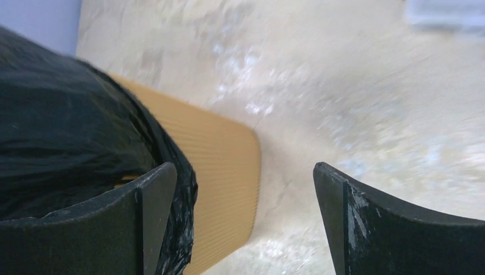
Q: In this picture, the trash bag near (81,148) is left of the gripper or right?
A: With respect to the fingers, the trash bag is located on the left.
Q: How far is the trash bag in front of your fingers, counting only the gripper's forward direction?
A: The approach depth from the fingertips to the trash bag is about 0.6 cm.
